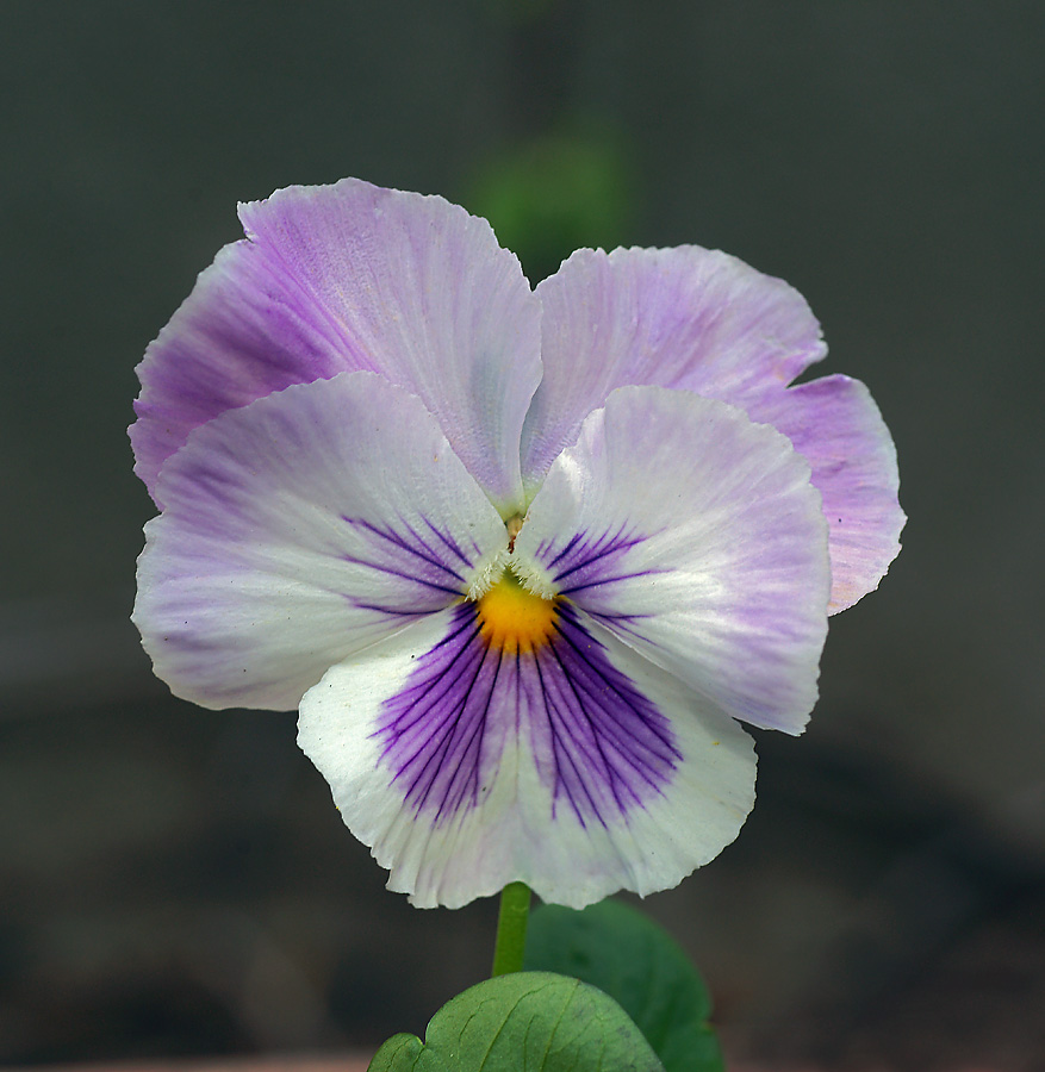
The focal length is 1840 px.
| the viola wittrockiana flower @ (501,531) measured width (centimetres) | 5.9 |
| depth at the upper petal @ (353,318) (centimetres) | 14.7 |
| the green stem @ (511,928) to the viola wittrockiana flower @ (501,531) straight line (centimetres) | 4.1 |
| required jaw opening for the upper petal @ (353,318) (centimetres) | 3.0 |
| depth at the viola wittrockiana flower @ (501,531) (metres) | 0.149 |
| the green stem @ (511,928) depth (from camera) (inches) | 6.6 |
